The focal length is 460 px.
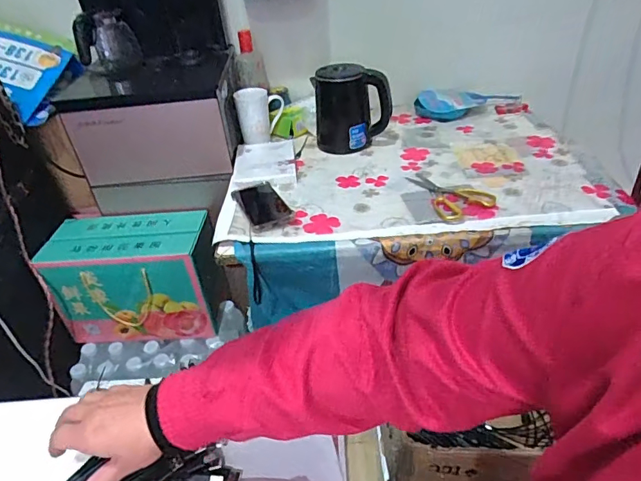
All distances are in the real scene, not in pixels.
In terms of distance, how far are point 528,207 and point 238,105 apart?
0.65 meters

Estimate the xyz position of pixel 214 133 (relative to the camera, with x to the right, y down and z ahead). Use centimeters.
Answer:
(-21.5, -21.7, 93.8)

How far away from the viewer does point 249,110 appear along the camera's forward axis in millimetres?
1057

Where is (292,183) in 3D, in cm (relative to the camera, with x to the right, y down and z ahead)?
(-5.5, -11.4, 92.6)

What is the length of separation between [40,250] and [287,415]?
75.2 cm

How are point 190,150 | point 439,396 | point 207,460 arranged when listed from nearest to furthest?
point 439,396
point 207,460
point 190,150

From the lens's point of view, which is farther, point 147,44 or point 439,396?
point 147,44

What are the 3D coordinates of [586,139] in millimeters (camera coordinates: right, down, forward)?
(911, -347, 1580)

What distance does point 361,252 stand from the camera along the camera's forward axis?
2.505ft

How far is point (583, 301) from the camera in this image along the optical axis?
249mm

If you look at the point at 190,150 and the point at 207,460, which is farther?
the point at 190,150

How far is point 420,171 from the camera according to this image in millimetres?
932

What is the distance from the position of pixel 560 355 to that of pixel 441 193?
613 millimetres

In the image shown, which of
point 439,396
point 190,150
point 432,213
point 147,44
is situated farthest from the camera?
point 147,44

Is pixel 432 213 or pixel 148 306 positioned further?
pixel 148 306

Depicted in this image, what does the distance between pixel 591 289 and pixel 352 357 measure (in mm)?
201

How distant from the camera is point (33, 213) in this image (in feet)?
3.03

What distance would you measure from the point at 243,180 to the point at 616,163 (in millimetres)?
1285

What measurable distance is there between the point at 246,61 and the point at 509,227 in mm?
721

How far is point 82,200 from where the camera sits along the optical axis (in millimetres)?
1050

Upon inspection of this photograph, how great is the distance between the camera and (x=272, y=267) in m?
0.78

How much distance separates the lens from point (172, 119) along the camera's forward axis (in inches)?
35.64

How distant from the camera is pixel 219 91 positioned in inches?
39.62
